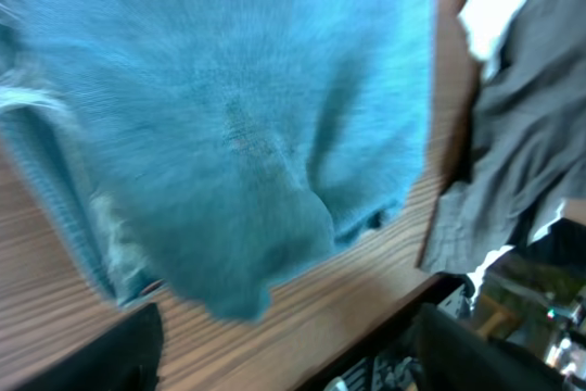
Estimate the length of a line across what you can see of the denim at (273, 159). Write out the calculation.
Physical size ≈ 23.1 cm
Opposite edges: (12, 159), (423, 159)
Size in the image = 423 − 12 = 411 px
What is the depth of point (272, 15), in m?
0.166
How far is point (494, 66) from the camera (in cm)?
36.4
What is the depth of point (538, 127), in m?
0.442
